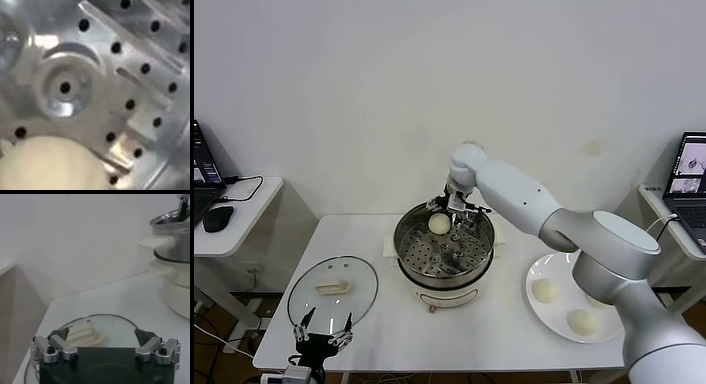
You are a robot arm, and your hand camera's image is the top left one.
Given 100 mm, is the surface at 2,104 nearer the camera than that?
no
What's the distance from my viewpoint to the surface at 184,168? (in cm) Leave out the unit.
27.2
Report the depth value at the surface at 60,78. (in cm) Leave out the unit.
23.3
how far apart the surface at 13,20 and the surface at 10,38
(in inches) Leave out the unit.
0.4
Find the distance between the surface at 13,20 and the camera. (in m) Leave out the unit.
0.213
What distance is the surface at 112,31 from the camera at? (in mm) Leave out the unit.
241
